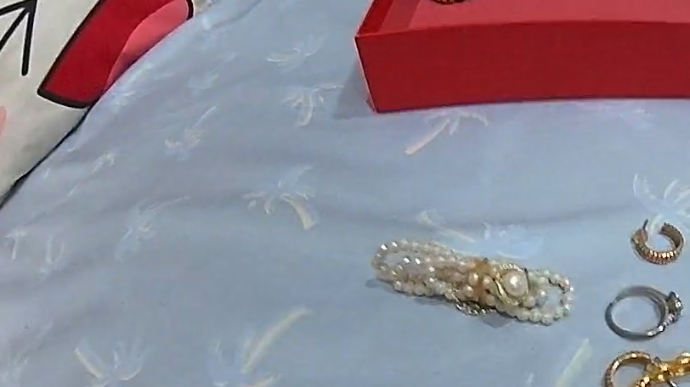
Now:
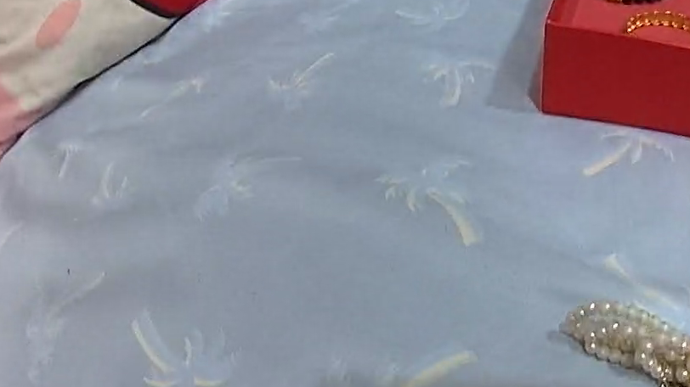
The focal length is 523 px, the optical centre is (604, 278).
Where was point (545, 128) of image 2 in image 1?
[379, 125]
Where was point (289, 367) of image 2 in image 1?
[184, 350]
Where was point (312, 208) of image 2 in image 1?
[198, 230]
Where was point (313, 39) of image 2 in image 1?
[199, 98]
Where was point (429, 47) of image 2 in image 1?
[290, 82]
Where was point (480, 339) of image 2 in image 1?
[316, 297]
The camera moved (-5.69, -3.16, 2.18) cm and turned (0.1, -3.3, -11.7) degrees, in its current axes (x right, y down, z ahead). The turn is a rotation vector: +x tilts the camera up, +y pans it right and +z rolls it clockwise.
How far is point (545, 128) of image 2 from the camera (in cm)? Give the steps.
Match in image 1: (379, 125)
Lens distortion: too large to triangulate
Depth ≈ 22.5 cm
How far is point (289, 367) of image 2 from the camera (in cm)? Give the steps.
Match in image 1: (184, 350)
Lens distortion: too large to triangulate
Depth ≈ 13.6 cm
